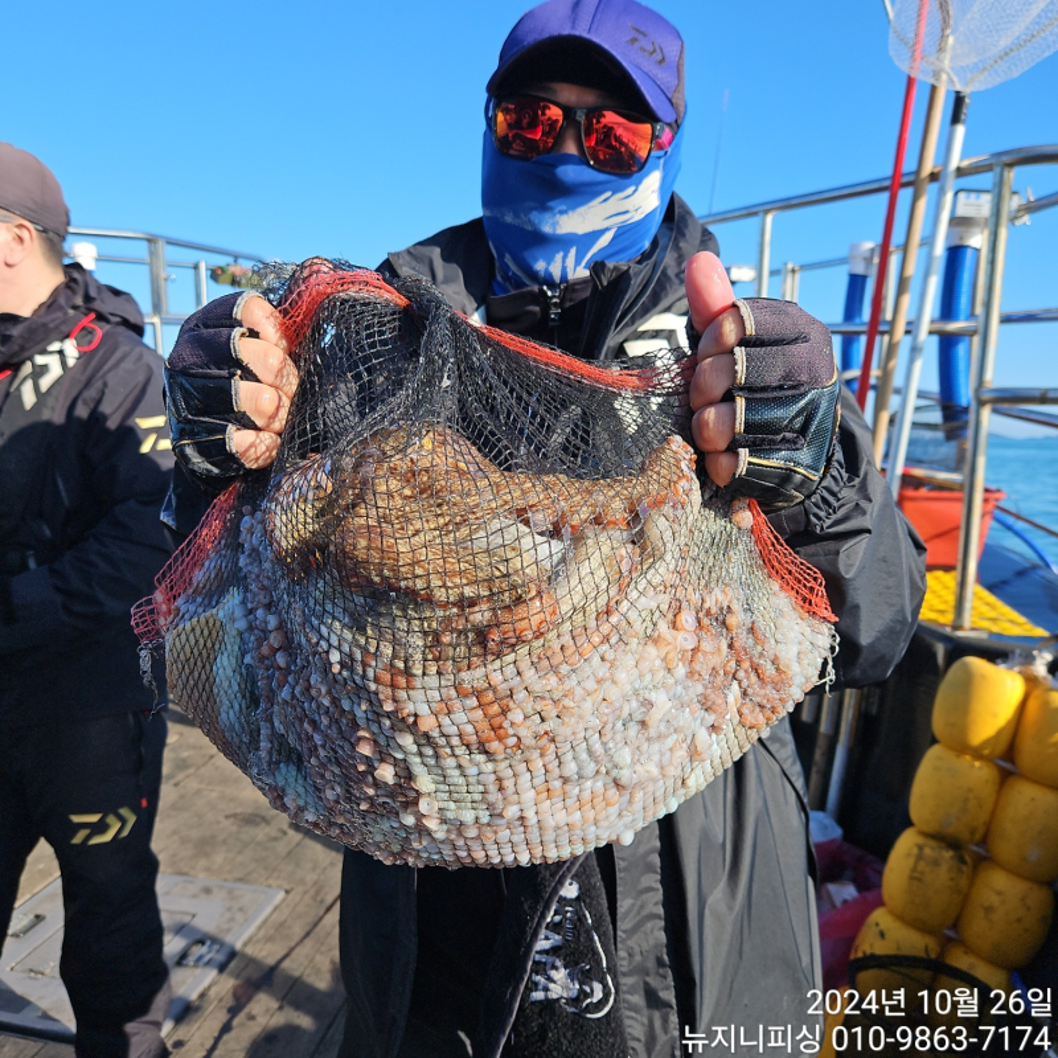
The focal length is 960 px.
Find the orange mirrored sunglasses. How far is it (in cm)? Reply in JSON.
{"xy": [595, 126], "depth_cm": 78.1}
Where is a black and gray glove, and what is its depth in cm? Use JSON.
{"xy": [782, 404], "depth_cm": 56.1}
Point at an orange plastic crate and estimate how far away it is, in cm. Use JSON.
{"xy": [943, 520], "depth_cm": 168.4}
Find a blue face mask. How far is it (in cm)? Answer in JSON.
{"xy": [569, 213], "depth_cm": 79.8}
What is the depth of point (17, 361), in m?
1.040
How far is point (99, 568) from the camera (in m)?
1.008
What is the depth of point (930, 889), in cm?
113.6
